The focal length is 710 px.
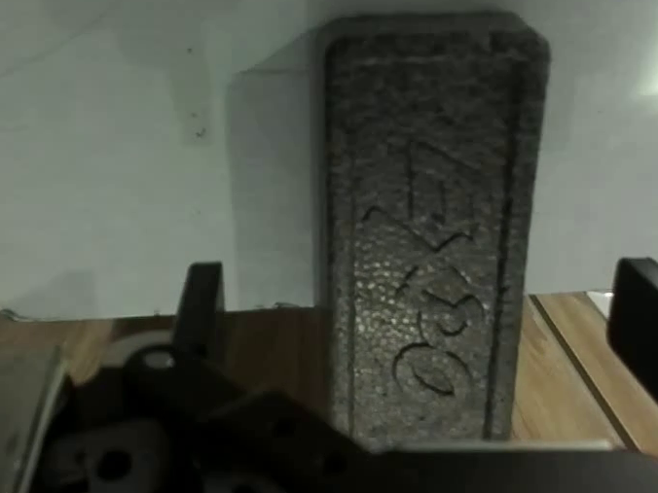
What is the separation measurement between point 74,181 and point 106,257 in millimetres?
24

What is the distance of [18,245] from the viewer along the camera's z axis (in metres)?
0.203

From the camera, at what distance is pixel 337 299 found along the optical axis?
6.61 inches

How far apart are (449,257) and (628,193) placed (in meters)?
0.063

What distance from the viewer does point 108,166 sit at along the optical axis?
0.636ft

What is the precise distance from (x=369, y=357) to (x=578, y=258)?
69mm

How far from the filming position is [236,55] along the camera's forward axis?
0.600 ft

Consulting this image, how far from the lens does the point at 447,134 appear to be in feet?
0.512

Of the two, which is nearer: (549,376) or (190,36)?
(190,36)

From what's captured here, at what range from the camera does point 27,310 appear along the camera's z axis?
0.210 metres

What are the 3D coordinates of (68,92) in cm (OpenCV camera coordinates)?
(-7.0, -4.1, 18.7)

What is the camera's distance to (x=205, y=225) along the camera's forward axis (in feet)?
0.655

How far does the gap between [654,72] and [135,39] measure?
133 mm

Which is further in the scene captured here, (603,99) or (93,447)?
(603,99)

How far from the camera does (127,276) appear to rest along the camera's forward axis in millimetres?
206

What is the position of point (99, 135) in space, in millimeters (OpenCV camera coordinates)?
(-63, -30, 191)

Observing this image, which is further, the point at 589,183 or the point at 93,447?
the point at 589,183

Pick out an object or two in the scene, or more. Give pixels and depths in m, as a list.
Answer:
- dark grey felt-like eraser block (425, 124): 0.155 m
- white panel (99, 173): 0.195 m
